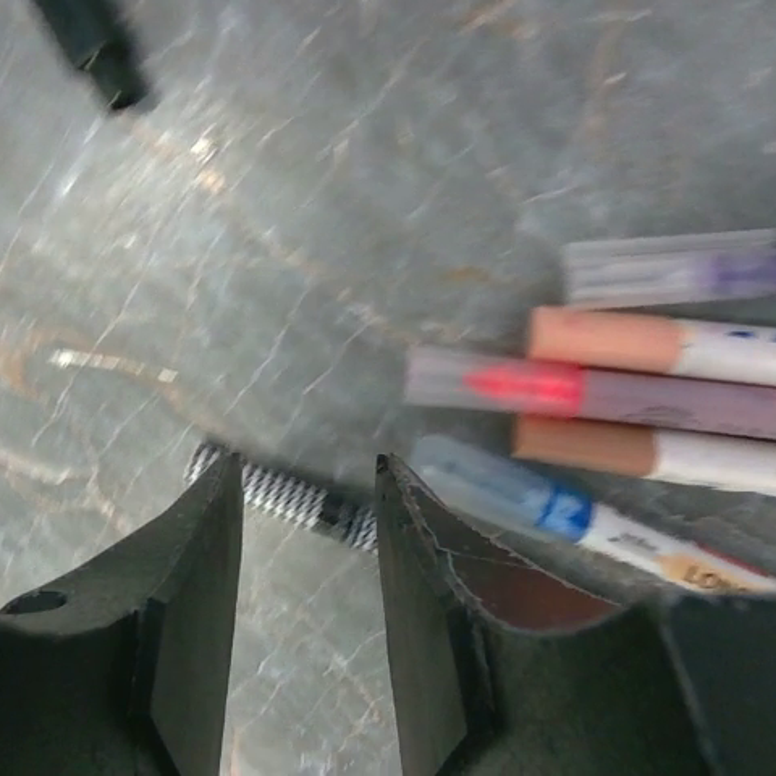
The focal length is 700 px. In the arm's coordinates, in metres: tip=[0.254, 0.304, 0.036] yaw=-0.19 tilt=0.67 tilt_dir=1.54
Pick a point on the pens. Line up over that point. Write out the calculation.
Pens: pixel (768, 395)
Going straight down, the gripper lands at: (323, 432)
Error right in the picture: about 0.099 m
Error up in the picture: about 0.016 m
Picture right, in the arm's axes = (cos(yaw), sin(yaw)) = (cos(-0.19), sin(-0.19)) = (0.982, -0.189)
Picture up, in the arm's axes = (-sin(yaw), cos(yaw)) = (0.189, 0.982)
Move = error right * picture right + error up * picture up = 0.099 * (0.982, -0.189) + 0.016 * (0.189, 0.982) = (0.100, -0.003) m
New position = tip + move = (0.254, 0.304) + (0.100, -0.003) = (0.354, 0.301) m
Distance to move = sqrt(0.100^2 + (-0.003)^2) = 0.100 m
Lined up before the move (within 0.02 m)? 0.100 >= 0.02, so no
